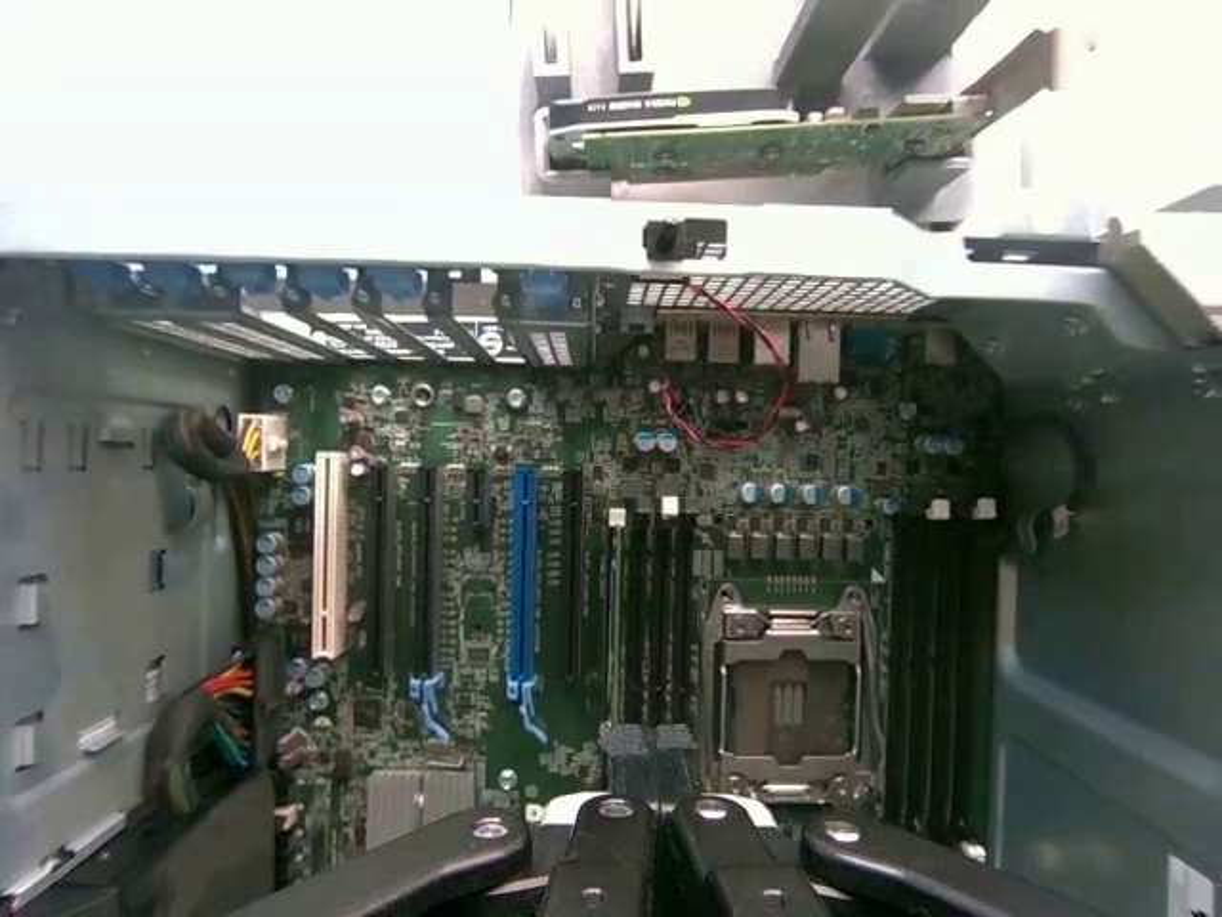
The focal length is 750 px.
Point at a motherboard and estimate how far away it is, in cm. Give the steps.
Pixel: (510, 564)
Edges: (257, 625), (893, 555)
Size in pixels = sqrt((893 - 257)**2 + (625 - 555)**2) = 640 px
Real size ~ 28.0 cm
Distance from the camera = focal length * real size / size in pixels = 750 * 28.0 / 640 = 32.8 cm
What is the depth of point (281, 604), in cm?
32.5
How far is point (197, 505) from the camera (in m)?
0.283
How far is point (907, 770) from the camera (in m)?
0.329
